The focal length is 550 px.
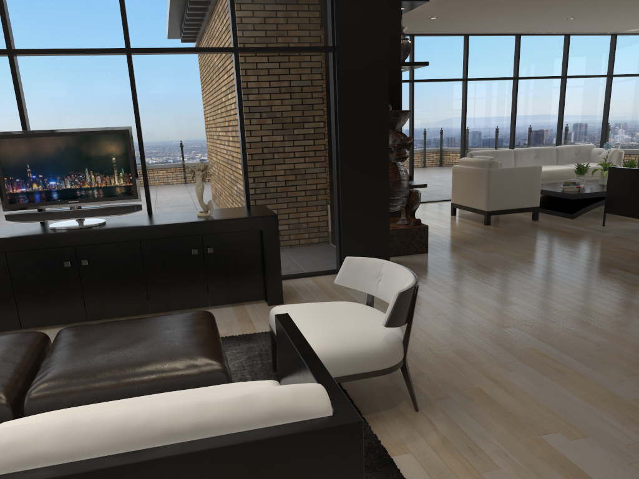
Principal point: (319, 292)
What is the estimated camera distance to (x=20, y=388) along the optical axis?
90.4 inches

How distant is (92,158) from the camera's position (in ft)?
13.6

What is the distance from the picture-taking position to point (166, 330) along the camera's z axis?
2.65 m

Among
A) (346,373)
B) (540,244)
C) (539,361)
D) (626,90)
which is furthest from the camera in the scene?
(626,90)

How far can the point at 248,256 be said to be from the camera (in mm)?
4427

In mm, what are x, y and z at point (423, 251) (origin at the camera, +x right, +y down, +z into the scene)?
(1137, -444, 6026)

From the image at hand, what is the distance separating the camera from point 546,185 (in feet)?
27.9

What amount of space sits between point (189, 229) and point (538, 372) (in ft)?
8.60

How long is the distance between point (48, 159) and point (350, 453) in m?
3.72

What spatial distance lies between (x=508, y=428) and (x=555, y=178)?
25.5 ft

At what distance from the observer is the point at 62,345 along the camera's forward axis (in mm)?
2573

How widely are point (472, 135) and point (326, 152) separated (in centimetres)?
552

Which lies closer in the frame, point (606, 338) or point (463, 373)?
point (463, 373)

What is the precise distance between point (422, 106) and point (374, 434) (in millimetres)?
7905

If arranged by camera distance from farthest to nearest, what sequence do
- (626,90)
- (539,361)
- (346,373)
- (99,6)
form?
(626,90) → (99,6) → (539,361) → (346,373)

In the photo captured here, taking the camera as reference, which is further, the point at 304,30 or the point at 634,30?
the point at 634,30

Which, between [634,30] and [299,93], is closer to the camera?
[299,93]

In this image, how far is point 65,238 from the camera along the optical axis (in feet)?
13.0

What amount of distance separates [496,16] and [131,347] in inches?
291

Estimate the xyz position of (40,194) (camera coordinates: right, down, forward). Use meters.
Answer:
(-2.08, -0.73, 4.10)

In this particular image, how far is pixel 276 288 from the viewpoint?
4.47 m

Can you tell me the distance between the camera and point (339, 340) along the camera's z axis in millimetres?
2540

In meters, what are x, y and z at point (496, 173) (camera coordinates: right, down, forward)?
(2.33, -1.56, 7.26)
